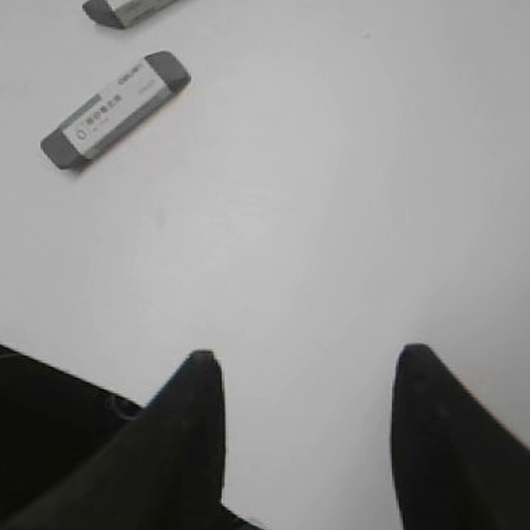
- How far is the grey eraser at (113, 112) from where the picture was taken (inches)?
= 10.6
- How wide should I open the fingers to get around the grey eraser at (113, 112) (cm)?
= 1.8
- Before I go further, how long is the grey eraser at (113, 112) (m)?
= 0.064
